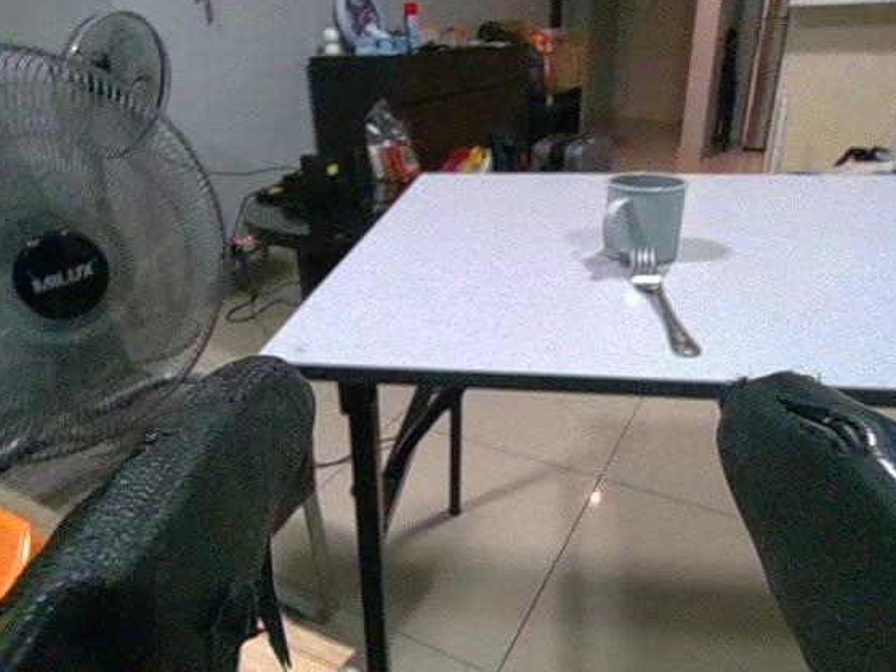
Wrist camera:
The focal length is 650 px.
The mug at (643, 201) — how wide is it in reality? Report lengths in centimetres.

7.0 centimetres

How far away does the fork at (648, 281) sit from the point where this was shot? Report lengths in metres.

0.578 metres

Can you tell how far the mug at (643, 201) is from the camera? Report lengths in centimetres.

59.7 centimetres

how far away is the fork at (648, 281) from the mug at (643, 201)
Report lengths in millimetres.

78 millimetres

